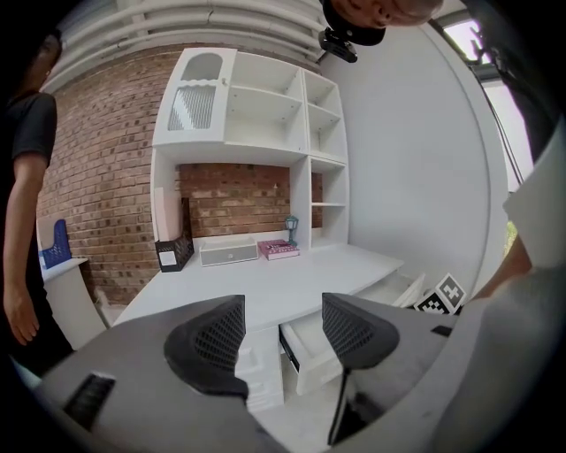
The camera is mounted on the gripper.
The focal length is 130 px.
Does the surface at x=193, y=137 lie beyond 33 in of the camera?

nope

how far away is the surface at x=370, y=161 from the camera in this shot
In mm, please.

The camera is 748 mm from the surface at x=370, y=161.

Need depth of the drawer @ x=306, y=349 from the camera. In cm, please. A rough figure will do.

25 cm, roughly.

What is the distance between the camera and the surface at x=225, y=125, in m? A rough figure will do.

0.45 m.

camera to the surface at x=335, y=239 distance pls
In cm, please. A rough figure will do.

89 cm.

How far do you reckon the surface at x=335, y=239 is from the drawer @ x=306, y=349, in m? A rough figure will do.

Estimated: 0.73 m.

